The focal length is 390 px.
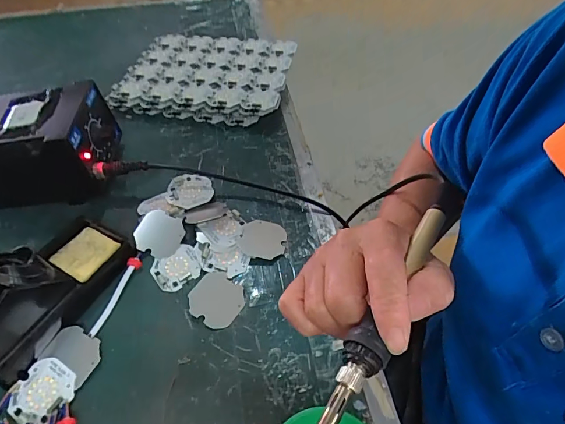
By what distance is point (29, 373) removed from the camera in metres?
0.32

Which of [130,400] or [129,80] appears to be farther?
[129,80]

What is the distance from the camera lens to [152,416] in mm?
297

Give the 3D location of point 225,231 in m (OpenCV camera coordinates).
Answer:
(-0.060, 0.020, 0.400)

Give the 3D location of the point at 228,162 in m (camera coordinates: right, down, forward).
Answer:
(-0.068, -0.062, 0.481)

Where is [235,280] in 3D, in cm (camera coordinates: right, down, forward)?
(-4.6, 6.6, 37.1)

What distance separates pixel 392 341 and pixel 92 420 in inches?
9.79

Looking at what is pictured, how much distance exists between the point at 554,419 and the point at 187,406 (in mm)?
243

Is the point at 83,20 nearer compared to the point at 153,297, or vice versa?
the point at 153,297

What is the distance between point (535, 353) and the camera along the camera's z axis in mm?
225

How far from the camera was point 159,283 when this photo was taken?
14.61 inches

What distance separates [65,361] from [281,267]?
202 mm

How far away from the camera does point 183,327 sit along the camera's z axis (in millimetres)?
343

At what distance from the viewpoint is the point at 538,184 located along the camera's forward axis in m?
0.24

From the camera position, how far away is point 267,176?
46.2 cm

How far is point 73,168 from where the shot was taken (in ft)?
1.34

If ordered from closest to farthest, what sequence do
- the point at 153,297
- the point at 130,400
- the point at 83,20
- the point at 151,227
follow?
the point at 130,400, the point at 153,297, the point at 151,227, the point at 83,20

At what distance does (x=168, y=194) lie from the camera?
1.438ft

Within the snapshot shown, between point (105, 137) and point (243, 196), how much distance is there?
17.0 cm

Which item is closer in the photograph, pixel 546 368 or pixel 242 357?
pixel 546 368

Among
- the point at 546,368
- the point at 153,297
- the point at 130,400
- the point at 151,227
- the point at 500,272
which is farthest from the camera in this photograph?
the point at 151,227

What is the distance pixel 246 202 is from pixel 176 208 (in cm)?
7.7

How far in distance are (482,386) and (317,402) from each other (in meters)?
0.12
